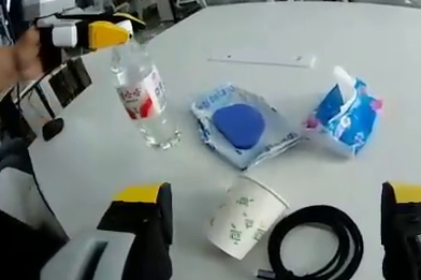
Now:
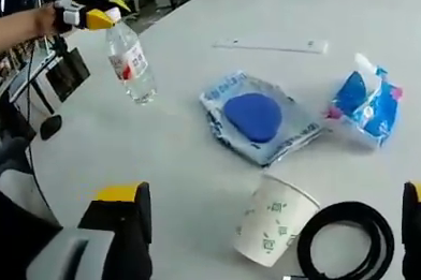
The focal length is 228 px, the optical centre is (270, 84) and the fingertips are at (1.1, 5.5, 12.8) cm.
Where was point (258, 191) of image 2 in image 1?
[231, 188]
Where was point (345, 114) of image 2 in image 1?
[322, 124]
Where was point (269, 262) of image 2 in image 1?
[238, 254]
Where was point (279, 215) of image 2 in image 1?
[246, 208]
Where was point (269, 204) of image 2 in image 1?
[237, 198]
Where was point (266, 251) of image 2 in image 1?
[234, 242]
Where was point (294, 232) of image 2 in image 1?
[262, 227]
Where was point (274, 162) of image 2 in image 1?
[252, 166]
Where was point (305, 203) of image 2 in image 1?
[272, 200]
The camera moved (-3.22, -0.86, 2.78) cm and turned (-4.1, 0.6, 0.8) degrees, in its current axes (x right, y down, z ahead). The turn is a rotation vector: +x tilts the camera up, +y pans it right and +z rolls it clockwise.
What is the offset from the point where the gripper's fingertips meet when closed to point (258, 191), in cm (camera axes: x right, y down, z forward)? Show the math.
Match in image 1: (231, 188)
Lens distortion: too large to triangulate
Estimated depth ≈ 20.9 cm
Right of the camera ≈ -1.2 cm
Down from the camera ≈ 10.7 cm
Offset = (right, down, depth) - fingertips = (-1.2, 10.7, 20.9) - (1.1, 5.5, 12.8) = (-2.3, 5.2, 8.1) cm
Between the fingers? no
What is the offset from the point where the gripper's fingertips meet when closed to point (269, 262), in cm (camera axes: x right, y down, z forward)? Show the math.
Match in image 1: (238, 254)
Lens distortion: too large to triangulate
Estimated depth ≈ 16.6 cm
Right of the camera ≈ -0.2 cm
Down from the camera ≈ 16.8 cm
Offset = (right, down, depth) - fingertips = (-0.2, 16.8, 16.6) - (1.1, 5.5, 12.8) = (-1.3, 11.3, 3.8) cm
Between the fingers? no
